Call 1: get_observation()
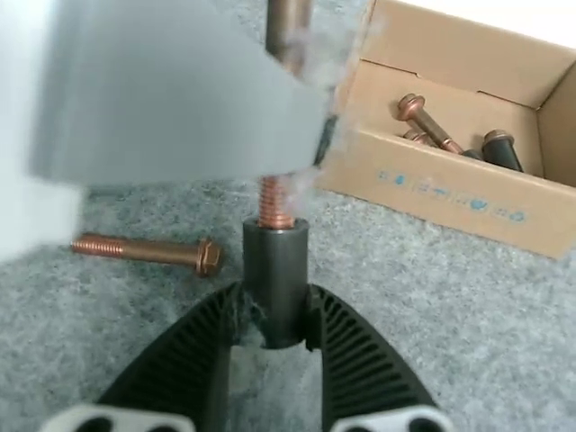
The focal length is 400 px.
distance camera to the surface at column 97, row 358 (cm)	17
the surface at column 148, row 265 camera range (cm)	20
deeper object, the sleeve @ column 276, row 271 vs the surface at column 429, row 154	surface at column 429, row 154
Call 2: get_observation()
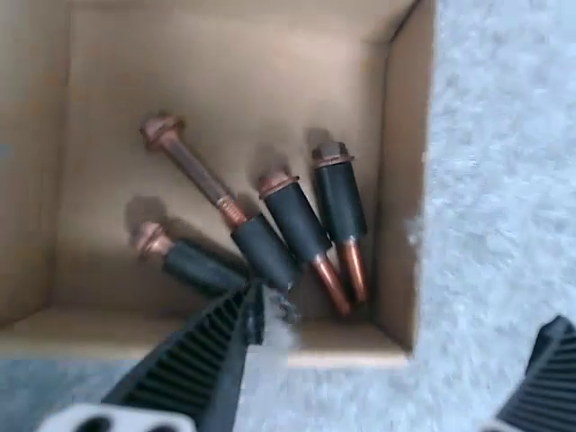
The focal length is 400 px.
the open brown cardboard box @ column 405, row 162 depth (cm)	17
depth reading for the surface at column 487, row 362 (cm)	20
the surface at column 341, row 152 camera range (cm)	18
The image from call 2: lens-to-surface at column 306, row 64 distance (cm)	20
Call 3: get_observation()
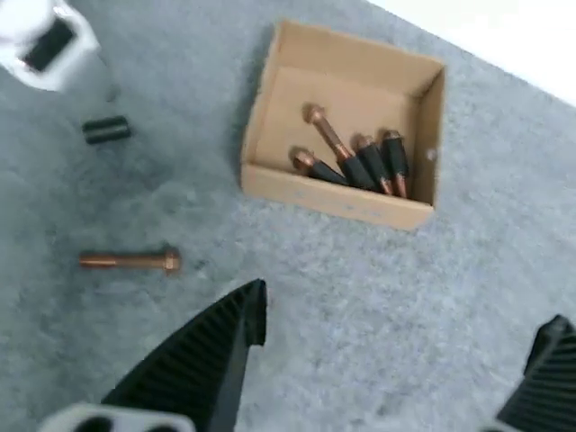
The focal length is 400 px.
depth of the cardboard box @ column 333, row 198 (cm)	32
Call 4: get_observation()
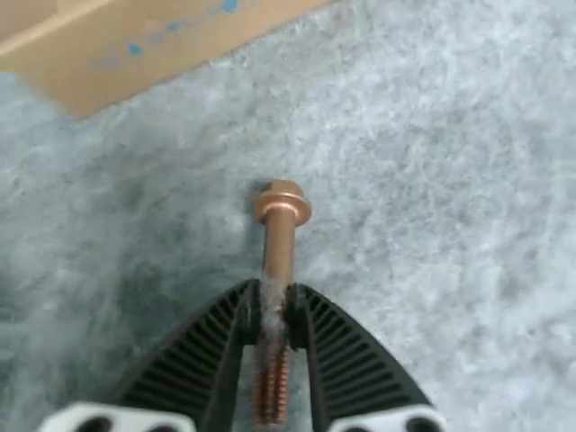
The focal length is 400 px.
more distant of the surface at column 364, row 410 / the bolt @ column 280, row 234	bolt @ column 280, row 234
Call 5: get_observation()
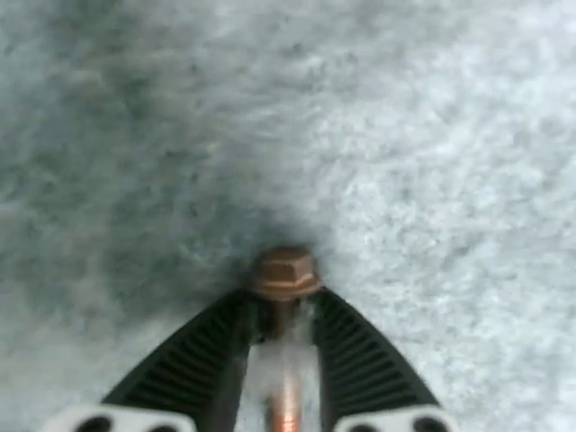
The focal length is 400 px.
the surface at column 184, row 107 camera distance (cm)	11
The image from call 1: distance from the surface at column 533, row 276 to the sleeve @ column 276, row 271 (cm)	18
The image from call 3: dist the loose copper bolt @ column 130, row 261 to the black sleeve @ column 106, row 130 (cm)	11
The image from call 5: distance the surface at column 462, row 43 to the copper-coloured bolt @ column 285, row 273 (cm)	8
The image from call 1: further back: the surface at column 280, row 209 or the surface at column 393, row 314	surface at column 393, row 314
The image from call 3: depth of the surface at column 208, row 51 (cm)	39
